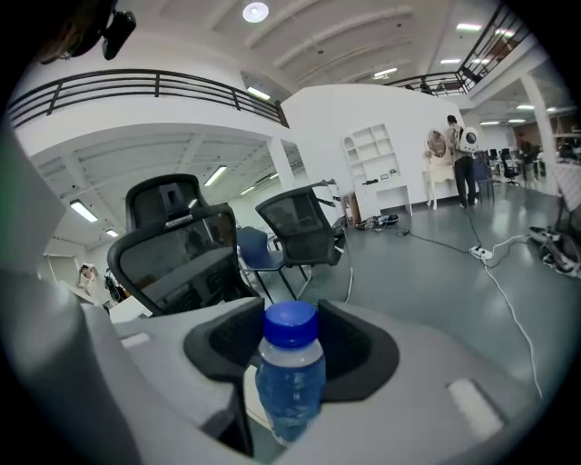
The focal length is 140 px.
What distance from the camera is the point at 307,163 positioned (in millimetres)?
3286

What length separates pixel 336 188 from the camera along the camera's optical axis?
2.819 metres

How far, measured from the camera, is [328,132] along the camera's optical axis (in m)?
2.709

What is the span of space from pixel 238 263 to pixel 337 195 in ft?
8.752

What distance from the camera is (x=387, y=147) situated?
2205 millimetres

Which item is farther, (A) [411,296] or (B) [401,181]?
(B) [401,181]

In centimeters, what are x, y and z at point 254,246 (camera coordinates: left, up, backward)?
(39.5, -16.7, -145.9)

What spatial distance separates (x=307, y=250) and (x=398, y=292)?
831 mm

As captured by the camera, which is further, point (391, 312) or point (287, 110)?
point (287, 110)

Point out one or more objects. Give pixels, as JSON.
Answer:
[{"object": "bottle", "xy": [290, 390]}]

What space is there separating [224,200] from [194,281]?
572.8cm

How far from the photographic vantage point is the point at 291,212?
91.9 cm

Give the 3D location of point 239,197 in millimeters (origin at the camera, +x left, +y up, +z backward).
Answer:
(2369, 1551, -5960)

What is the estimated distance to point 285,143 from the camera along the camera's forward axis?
3.045m

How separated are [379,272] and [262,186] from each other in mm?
5945

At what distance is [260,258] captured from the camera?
1.457 meters

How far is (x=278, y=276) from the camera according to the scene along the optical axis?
1903 millimetres

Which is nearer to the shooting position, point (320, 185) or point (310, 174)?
point (320, 185)
